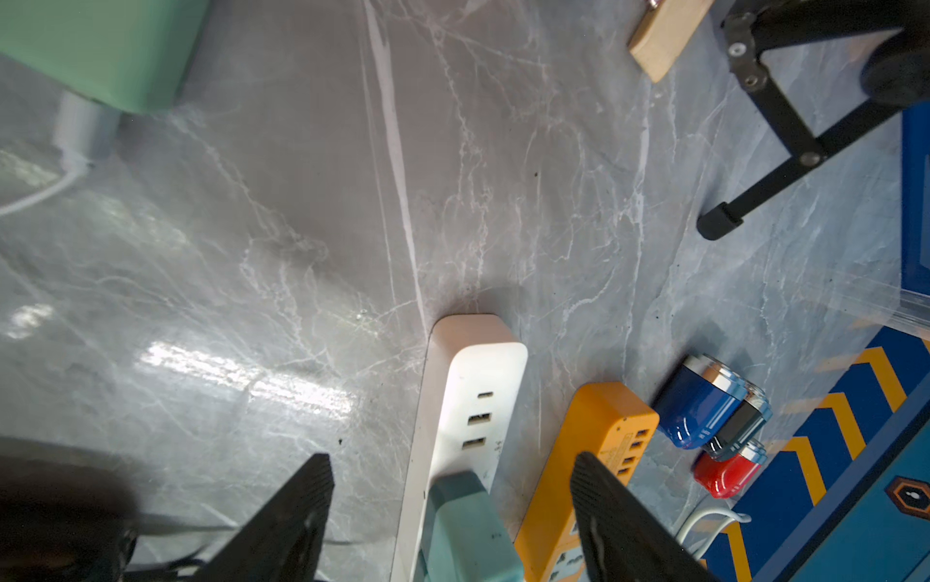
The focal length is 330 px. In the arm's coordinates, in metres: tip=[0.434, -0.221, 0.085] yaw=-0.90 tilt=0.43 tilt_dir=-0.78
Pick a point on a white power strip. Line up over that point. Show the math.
White power strip: at (476, 356)
Where the gripper would land: (394, 345)
Gap right in the picture ~ 0.029 m
Gap up in the picture ~ 0.003 m
Picture right, in the arm's axes = (cos(yaw), sin(yaw)) = (cos(-0.90), sin(-0.90)) = (0.622, -0.783)
Picture up, in the arm's axes = (-sin(yaw), cos(yaw)) = (0.783, 0.622)
Move = gap right * picture right + gap up * picture up = 0.029 * (0.622, -0.783) + 0.003 * (0.783, 0.622) = (0.020, -0.021) m
Target = tip + move = (0.434, -0.221) + (0.020, -0.021) = (0.454, -0.242) m
Distance to move = sqrt(0.020**2 + (-0.021)**2) = 0.029 m
Lined up before moving (within 0.02 m)? 0.029 >= 0.02, so no
